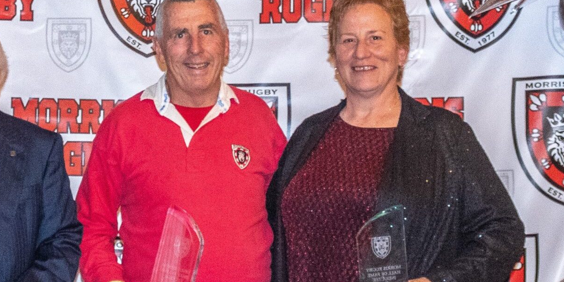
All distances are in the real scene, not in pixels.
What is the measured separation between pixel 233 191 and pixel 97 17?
116 centimetres

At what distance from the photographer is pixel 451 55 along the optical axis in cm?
339

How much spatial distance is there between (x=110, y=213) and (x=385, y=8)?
3.31 feet

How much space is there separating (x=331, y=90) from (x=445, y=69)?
0.42 meters

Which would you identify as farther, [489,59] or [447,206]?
[489,59]

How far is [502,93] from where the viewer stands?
132 inches

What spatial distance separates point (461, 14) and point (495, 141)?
1.56 feet

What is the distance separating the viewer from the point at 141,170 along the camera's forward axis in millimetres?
2662

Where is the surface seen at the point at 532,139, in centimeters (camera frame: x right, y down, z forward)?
(89, -1, 333)

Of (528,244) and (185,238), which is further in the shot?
(528,244)

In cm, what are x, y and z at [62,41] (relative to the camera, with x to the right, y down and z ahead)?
(-82, -37, 346)

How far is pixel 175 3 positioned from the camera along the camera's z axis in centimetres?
272

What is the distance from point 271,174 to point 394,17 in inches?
23.2

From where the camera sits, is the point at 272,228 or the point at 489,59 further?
the point at 489,59

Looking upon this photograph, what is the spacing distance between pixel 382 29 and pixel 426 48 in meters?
0.90

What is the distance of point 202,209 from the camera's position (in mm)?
2604

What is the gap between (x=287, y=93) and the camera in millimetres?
3451

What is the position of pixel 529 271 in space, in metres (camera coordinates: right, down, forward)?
(0.89, 0.47, 3.34)

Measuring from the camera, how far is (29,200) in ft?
8.32

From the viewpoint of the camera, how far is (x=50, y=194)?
2.59 m

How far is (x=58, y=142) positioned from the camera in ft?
8.69
